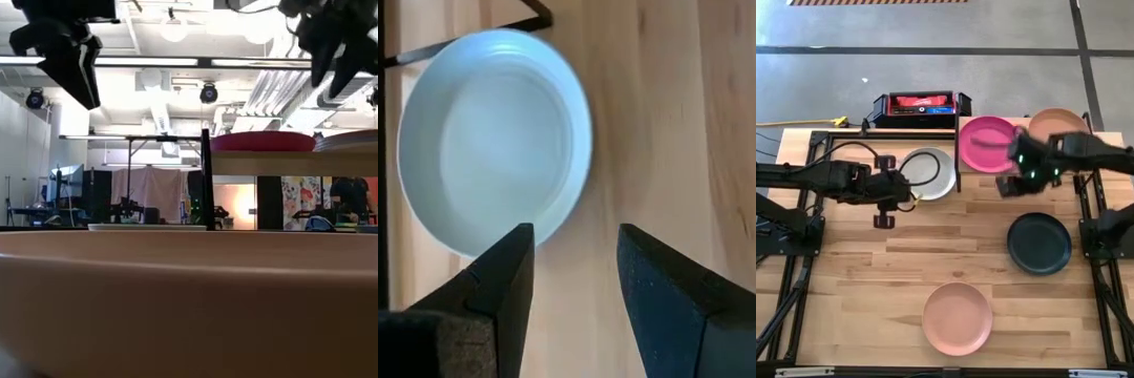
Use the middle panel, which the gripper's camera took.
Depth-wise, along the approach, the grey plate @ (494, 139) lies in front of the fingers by 9.1 in.
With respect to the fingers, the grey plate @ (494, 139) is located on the left.
